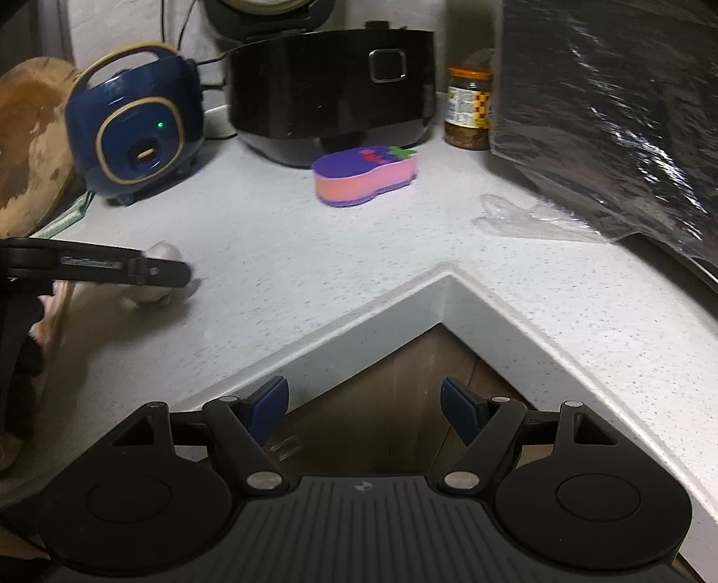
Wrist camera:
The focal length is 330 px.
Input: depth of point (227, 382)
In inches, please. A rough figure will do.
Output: 7 inches
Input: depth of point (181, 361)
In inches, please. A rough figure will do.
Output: 7 inches
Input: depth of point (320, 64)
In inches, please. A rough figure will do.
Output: 11 inches
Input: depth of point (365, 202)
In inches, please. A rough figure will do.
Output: 12 inches
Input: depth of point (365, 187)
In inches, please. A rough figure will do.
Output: 12 inches
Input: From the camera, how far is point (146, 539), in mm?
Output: 35 millimeters
